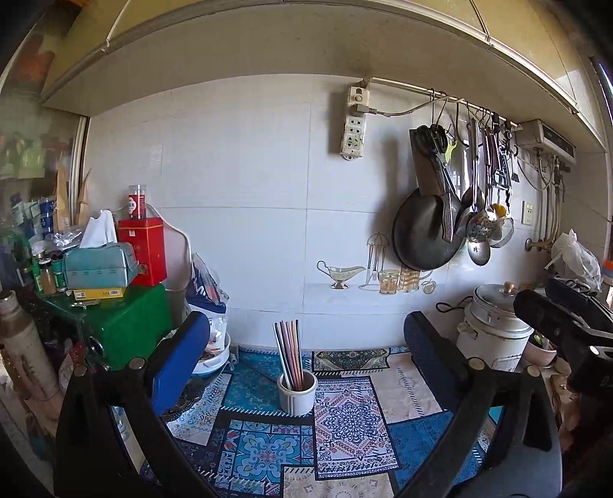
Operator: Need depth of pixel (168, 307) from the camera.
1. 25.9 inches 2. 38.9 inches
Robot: 1.
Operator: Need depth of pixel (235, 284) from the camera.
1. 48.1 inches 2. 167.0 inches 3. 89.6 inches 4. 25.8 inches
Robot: 4.
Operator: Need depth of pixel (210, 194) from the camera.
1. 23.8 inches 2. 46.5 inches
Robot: 1.
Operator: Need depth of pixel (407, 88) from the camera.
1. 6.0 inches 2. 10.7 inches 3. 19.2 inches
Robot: 3.
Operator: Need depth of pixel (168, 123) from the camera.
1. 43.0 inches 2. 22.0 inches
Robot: 2.
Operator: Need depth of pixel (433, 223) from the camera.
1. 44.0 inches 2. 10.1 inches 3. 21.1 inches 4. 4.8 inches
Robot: 3.
